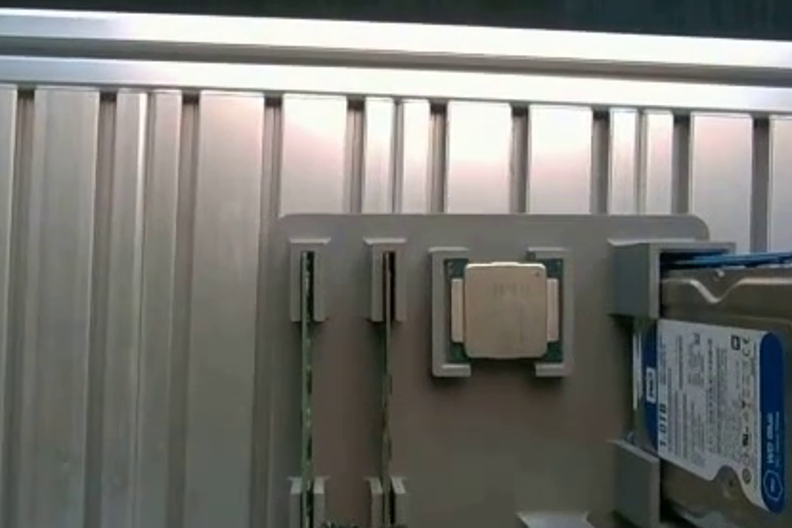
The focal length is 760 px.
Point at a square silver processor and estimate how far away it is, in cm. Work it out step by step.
Pixel: (504, 291)
Endpoints: (505, 263), (505, 358)
Size in pixels = 358 - 263 = 95 px
Physical size ≈ 4.3 cm
Distance from the camera = focal length × physical size / size in pixels = 760 × 4.3 / 95 = 34.4 cm
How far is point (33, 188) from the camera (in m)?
0.360
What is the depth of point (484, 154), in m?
0.365
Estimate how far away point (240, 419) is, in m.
0.358
